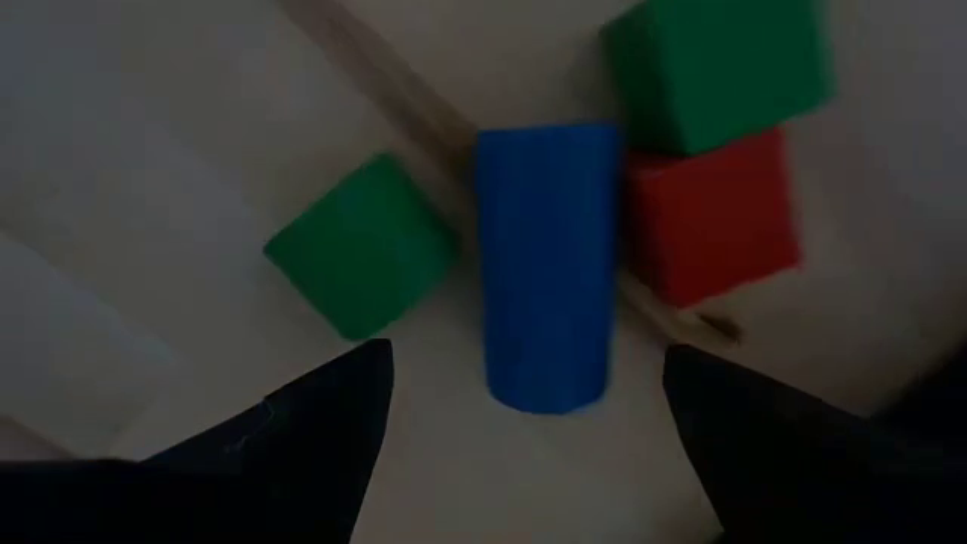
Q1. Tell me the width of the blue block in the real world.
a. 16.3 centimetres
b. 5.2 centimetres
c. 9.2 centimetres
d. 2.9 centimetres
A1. d

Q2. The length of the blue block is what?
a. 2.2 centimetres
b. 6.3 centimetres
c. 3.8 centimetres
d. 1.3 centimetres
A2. b

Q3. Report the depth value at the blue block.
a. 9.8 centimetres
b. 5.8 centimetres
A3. a

